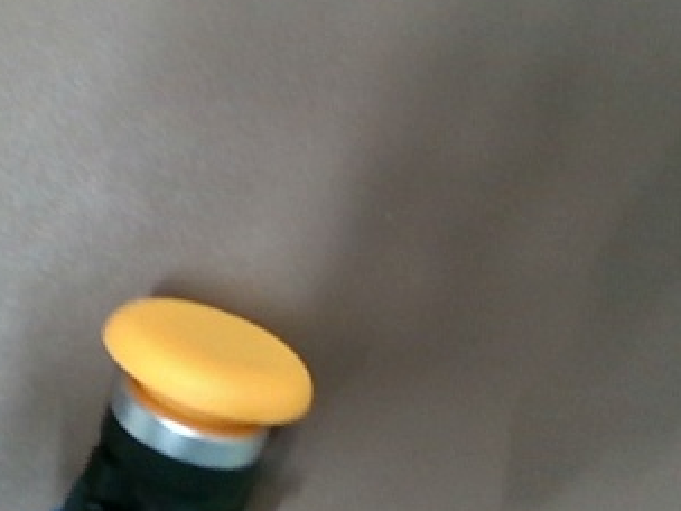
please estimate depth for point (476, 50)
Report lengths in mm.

167 mm

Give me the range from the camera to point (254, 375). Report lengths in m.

0.146 m

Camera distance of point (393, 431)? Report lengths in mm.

177 mm

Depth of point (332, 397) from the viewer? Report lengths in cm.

17.5 cm

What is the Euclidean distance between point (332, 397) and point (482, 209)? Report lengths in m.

0.048 m

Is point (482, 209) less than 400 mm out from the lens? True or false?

true

